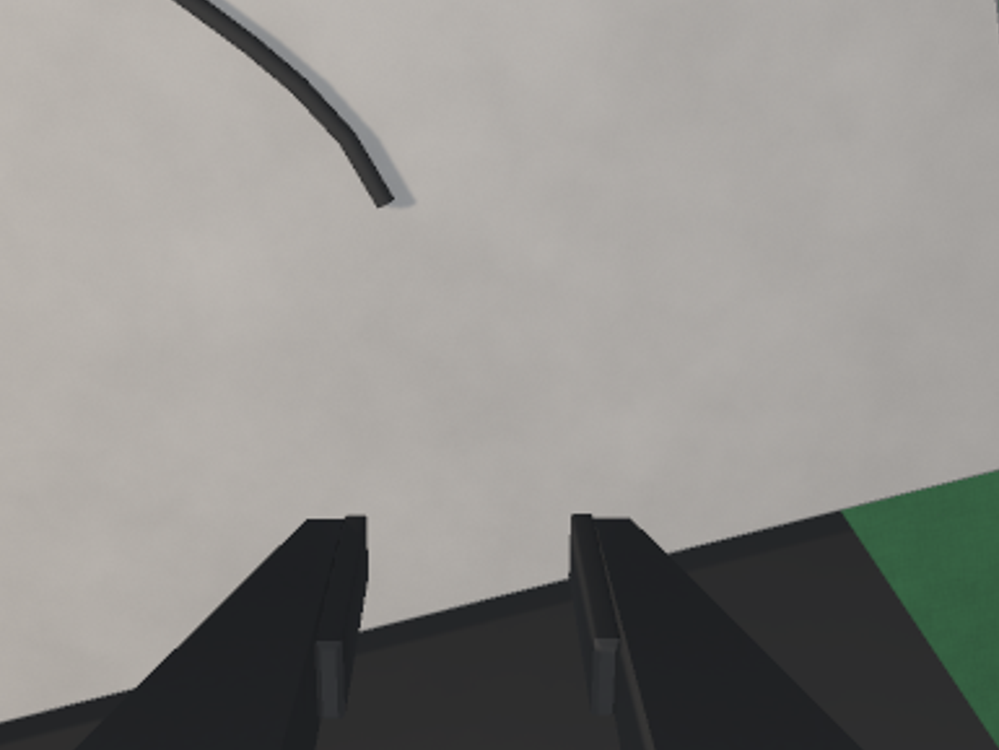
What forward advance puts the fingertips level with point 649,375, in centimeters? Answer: Around 24.3 centimeters forward.
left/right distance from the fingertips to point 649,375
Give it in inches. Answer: Best guess: 2.5 inches to the right.
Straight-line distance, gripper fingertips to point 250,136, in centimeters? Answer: Point 250,136 is 25.2 centimeters away.
